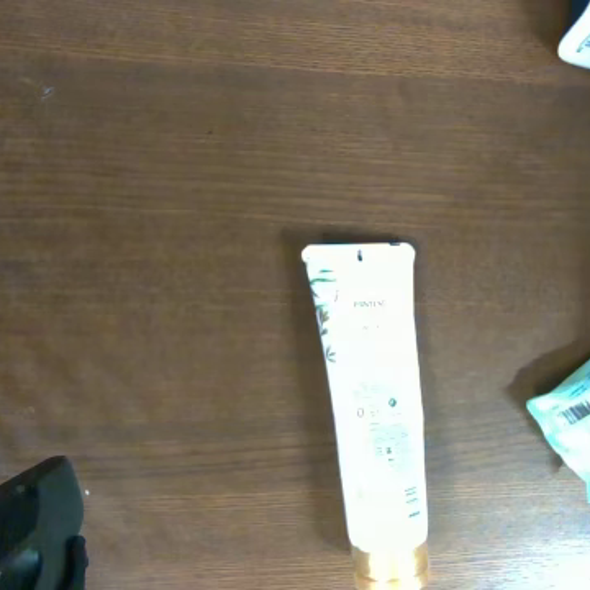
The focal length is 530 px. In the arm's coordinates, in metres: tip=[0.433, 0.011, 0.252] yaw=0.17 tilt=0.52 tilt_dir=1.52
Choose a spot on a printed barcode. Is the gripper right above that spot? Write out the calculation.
Printed barcode: pixel (580, 410)
Where the gripper would land: (299, 366)
Offset right in the image: about 0.190 m
Offset up in the image: about -0.029 m
Image right, in the arm's axes = (cos(yaw), sin(yaw)) = (cos(0.17), sin(0.17)) = (0.986, 0.169)
Image up, in the arm's axes = (-sin(yaw), cos(yaw)) = (-0.169, 0.986)
Move = offset right * image right + offset up * image up = 0.190 * (0.986, 0.169) + (-0.029) * (-0.169, 0.986) = (0.192, 0.004) m
New position = tip + move = (0.433, 0.011) + (0.192, 0.004) = (0.625, 0.015) m
Length of the move = sqrt(0.192^2 + 0.004^2) = 0.192 m
Lined up (within 0.02 m)? 0.192 >= 0.02, so no
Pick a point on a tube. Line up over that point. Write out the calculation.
Tube: pixel (361, 272)
Where the gripper would land: (299, 366)
Offset right in the image: about 0.038 m
Offset up in the image: about 0.060 m
Image right, in the arm's axes = (cos(yaw), sin(yaw)) = (cos(0.17), sin(0.17)) = (0.986, 0.169)
Image up, in the arm's axes = (-sin(yaw), cos(yaw)) = (-0.169, 0.986)
Move = offset right * image right + offset up * image up = 0.038 * (0.986, 0.169) + 0.060 * (-0.169, 0.986) = (0.027, 0.066) m
New position = tip + move = (0.433, 0.011) + (0.027, 0.066) = (0.460, 0.077) m
Length of the move = sqrt(0.027^2 + 0.066^2) = 0.071 m
Lined up already (within 0.02 m)? 0.071 >= 0.02, so no
